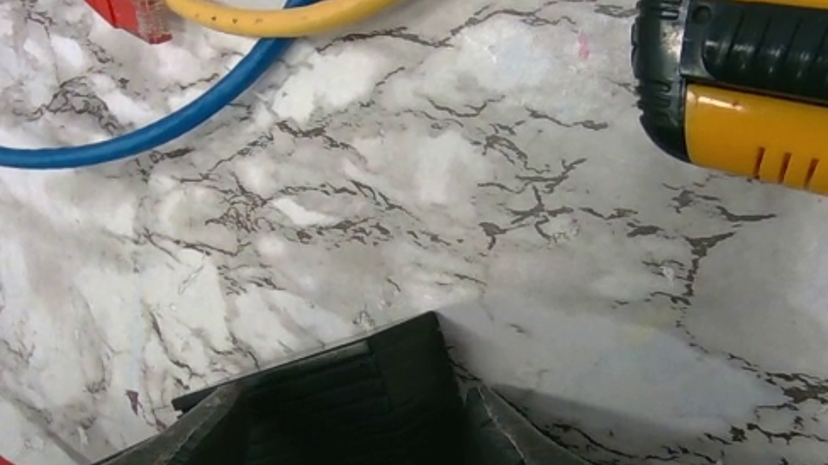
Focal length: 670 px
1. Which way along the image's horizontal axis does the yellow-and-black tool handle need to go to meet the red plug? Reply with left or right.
Left
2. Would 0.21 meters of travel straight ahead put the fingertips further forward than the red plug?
Yep
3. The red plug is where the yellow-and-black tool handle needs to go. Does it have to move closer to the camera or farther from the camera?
Farther
